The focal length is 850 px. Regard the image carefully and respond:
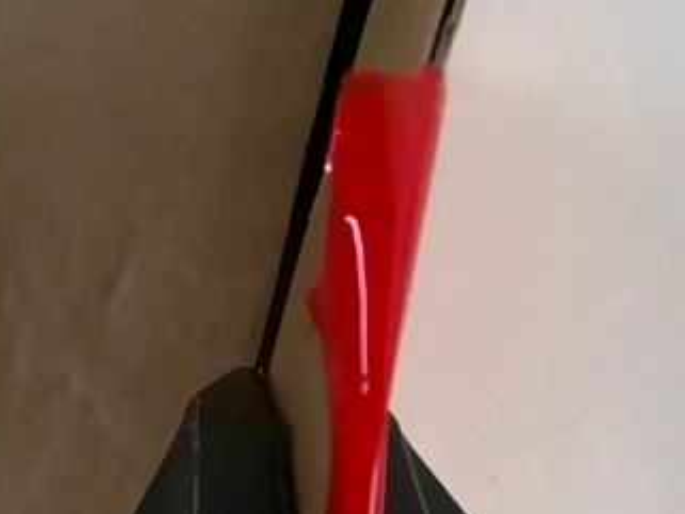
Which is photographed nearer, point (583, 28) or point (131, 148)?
point (131, 148)

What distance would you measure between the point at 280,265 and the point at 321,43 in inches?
1.08

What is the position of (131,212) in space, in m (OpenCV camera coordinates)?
(-0.026, -0.006, 0.103)

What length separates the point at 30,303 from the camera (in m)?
0.102

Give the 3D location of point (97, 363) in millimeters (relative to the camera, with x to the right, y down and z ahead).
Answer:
(-30, 13, 101)

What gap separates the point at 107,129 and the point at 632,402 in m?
0.122

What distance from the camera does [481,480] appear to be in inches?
7.03

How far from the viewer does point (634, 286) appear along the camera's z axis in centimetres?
17.9

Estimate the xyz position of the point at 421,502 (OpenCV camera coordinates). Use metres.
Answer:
(0.006, 0.020, 0.070)

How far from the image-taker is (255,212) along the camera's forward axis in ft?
0.337

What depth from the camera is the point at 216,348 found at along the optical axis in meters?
0.101

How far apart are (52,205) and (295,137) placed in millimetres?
32

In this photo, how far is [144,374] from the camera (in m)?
0.100

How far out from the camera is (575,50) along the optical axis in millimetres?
185

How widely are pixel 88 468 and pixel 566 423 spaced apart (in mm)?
111

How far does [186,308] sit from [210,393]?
0.016m

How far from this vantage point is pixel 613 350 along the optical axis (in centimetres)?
17.8

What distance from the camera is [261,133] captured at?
10.4 cm

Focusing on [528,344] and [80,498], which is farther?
[528,344]

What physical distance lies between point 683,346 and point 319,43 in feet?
0.362
